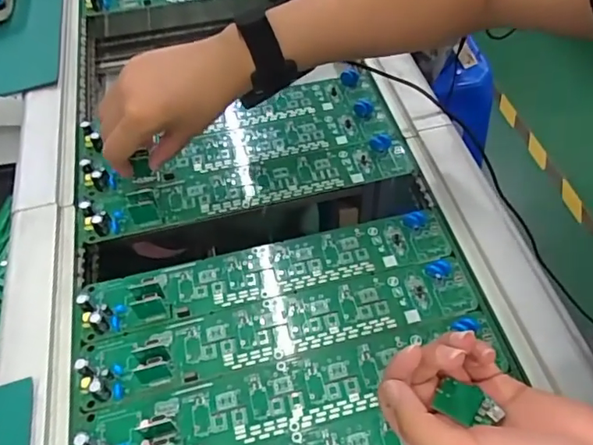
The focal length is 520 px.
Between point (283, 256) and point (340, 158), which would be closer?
point (283, 256)

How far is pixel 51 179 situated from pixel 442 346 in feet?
1.190

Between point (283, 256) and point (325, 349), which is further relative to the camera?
point (283, 256)

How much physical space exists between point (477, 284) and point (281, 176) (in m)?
0.194

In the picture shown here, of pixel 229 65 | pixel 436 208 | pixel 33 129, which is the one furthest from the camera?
pixel 33 129

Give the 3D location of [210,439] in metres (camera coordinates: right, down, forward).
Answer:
(-0.054, 0.138, 0.336)

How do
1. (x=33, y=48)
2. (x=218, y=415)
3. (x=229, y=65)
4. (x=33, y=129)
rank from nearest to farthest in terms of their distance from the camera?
(x=218, y=415)
(x=229, y=65)
(x=33, y=129)
(x=33, y=48)

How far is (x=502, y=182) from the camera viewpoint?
161.6cm

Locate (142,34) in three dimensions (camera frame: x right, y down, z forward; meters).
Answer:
(-0.219, -0.268, 0.763)

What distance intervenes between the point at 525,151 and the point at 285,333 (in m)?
1.491

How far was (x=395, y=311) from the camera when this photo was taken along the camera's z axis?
14.99 inches

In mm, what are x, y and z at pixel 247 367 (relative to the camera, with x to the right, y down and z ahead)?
(-33, 100, 362)

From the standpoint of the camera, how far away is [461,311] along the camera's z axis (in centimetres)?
38.0

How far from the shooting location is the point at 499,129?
169.4 centimetres

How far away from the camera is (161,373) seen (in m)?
0.363

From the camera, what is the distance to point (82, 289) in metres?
0.411

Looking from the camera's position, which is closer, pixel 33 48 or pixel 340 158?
pixel 340 158

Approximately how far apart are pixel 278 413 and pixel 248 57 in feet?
0.826

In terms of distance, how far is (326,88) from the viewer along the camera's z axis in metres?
0.545

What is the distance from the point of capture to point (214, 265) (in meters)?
0.416

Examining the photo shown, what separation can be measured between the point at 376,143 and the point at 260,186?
0.380 ft

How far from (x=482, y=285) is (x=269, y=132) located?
9.68 inches

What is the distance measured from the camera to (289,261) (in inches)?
16.29
